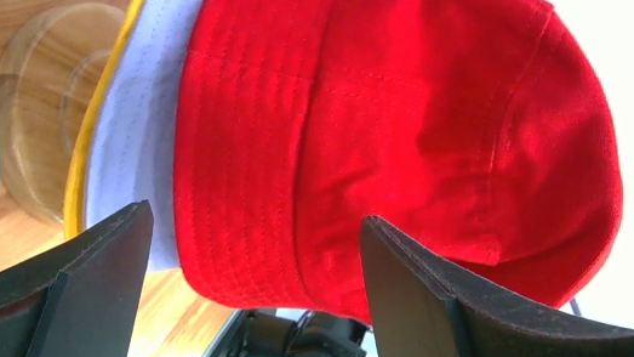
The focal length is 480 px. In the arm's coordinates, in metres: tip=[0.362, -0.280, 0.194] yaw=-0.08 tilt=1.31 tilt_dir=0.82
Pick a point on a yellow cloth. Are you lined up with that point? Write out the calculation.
Yellow cloth: pixel (75, 180)
Going straight down, the gripper lands at: (76, 203)
Offset right in the picture ≈ 0.002 m
Offset up in the picture ≈ 0.008 m
Picture right, in the arm's axes = (cos(yaw), sin(yaw)) = (cos(-0.08), sin(-0.08)) = (0.997, -0.080)
Picture up, in the arm's axes = (-sin(yaw), cos(yaw)) = (0.080, 0.997)
Move = offset right × picture right + offset up × picture up = 0.002 × (0.997, -0.080) + 0.008 × (0.080, 0.997) = (0.003, 0.008) m
Goal = tip + move = (0.362, -0.280) + (0.003, 0.008) = (0.365, -0.272) m
Distance to move = √(0.003² + 0.008²) = 0.009 m
Lined up (within 0.02 m)? 0.009 < 0.02, so yes
